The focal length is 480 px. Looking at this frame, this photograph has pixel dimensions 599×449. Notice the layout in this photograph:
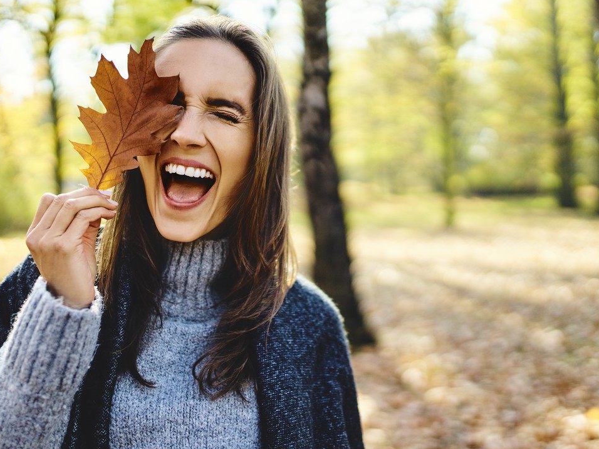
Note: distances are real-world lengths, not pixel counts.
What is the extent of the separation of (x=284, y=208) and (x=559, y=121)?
78.7ft

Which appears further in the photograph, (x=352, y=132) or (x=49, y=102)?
(x=352, y=132)

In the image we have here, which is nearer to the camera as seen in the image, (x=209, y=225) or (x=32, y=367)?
(x=32, y=367)

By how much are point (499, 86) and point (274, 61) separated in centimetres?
2442

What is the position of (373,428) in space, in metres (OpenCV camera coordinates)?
(0.64, 1.79, 4.29)

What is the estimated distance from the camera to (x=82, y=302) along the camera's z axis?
3.77 ft

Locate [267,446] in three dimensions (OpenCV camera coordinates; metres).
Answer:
(-0.09, 0.64, 1.39)

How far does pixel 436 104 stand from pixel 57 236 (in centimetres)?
1824

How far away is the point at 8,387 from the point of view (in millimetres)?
1074

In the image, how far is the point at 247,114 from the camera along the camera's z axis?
147 centimetres

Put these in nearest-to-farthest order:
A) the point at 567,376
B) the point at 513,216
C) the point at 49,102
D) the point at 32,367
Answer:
1. the point at 32,367
2. the point at 567,376
3. the point at 49,102
4. the point at 513,216

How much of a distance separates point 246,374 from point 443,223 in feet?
66.7

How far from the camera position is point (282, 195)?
168 centimetres

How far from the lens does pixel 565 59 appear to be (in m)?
21.1

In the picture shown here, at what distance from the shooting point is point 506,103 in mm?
23516

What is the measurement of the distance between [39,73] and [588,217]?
2124 centimetres

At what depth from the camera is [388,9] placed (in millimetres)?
12902

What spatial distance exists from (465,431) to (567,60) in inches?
846

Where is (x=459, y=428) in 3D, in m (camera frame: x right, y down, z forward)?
(1.39, 1.77, 4.29)

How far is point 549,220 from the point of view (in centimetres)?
2060

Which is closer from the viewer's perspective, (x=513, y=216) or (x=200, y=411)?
(x=200, y=411)

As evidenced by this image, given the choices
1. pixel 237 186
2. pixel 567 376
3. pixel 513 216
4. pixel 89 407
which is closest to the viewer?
pixel 89 407

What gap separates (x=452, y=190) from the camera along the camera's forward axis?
752 inches
